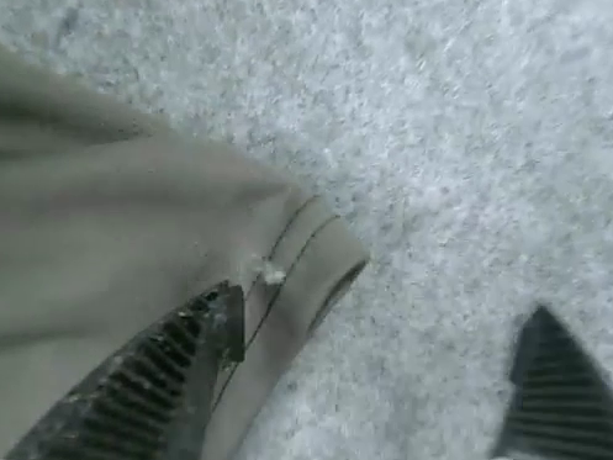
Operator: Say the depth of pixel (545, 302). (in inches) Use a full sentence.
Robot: Measured from the camera, pixel (545, 302) is 7.4 inches away.
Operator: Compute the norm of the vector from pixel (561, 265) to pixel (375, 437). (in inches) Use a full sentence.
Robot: Taking depth into account, pixel (561, 265) and pixel (375, 437) are 3.2 inches apart.
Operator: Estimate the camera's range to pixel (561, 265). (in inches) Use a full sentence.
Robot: In this image, the depth of pixel (561, 265) is roughly 7.3 inches.
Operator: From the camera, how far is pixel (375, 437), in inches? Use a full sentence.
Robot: In this image, the depth of pixel (375, 437) is roughly 7.3 inches.
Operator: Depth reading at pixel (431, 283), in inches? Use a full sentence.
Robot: By my estimate, pixel (431, 283) is 7.0 inches from the camera.
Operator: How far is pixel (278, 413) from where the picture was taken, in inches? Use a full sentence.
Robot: Along the camera's viewing axis, pixel (278, 413) is 7.0 inches out.
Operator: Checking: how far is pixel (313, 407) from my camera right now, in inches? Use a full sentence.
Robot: From where the picture was taken, pixel (313, 407) is about 7.1 inches away.
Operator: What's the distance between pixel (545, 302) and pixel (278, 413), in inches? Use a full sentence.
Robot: The straight-line distance between pixel (545, 302) and pixel (278, 413) is 3.7 inches.
